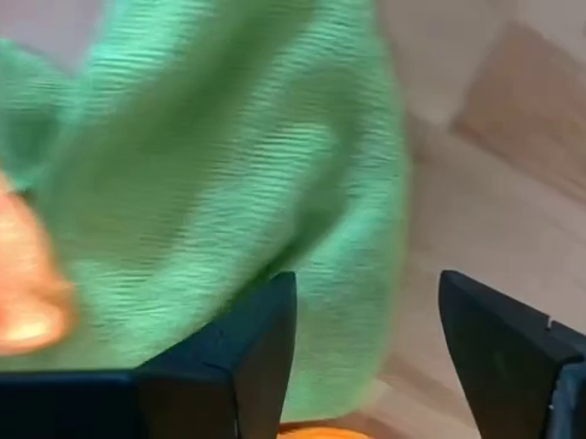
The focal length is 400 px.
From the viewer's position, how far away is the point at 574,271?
123 mm

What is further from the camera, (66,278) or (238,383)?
(66,278)

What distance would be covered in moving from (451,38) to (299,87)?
51 mm

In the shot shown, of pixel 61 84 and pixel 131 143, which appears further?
pixel 61 84

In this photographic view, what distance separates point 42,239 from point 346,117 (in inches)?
3.44

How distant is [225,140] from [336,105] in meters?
0.032

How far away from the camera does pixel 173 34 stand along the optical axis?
10.3 centimetres

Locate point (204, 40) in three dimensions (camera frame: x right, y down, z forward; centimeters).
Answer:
(-2.2, -4.6, 10.5)

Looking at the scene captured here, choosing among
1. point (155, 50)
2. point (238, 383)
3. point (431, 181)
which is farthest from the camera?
point (431, 181)

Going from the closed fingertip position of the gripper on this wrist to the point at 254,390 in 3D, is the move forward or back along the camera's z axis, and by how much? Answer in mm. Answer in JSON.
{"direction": "back", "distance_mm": 37}

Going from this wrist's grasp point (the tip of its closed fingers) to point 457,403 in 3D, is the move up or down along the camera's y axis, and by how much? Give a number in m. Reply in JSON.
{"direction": "down", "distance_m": 0.049}

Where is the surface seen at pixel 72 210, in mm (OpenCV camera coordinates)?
(-60, -2, 116)

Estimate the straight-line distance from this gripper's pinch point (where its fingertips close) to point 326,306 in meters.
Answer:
0.015

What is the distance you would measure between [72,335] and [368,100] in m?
0.102

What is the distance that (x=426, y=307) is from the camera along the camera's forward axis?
0.135 m

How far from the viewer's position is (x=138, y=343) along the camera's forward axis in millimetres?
112

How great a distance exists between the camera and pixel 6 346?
10.4cm

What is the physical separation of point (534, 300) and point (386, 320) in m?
0.056

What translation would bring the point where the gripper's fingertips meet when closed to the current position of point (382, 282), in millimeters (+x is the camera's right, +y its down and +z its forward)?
(4, -1, 7)

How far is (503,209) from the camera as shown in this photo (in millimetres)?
124

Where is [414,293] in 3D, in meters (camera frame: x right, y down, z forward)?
(0.043, 0.026, 0.135)

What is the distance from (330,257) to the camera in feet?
0.366

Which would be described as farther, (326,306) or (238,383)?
(326,306)

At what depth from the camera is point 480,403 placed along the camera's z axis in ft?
0.260

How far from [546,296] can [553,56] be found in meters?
0.078

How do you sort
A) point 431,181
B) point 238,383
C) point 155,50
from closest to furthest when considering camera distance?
1. point 238,383
2. point 155,50
3. point 431,181

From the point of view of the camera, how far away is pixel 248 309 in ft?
0.269
